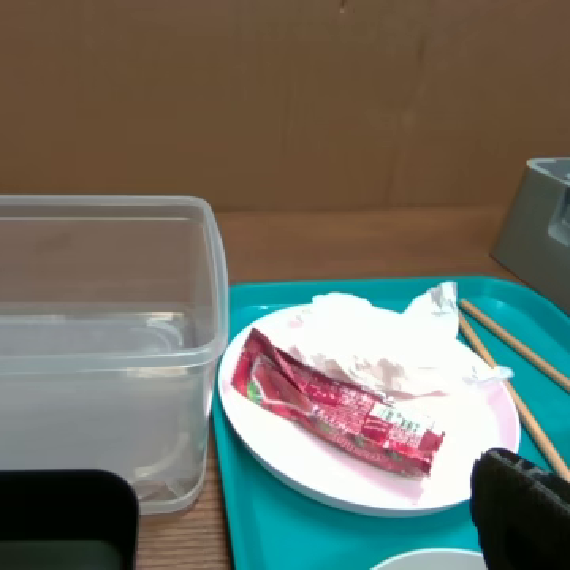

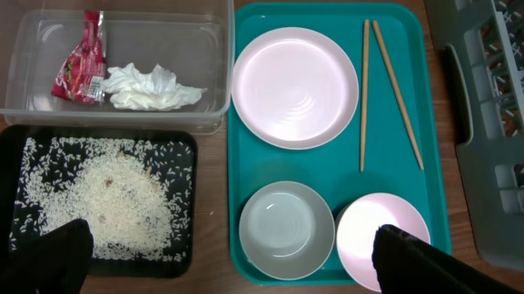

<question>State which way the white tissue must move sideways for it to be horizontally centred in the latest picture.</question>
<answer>Right.</answer>
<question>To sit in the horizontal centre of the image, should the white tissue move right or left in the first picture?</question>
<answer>Left.</answer>
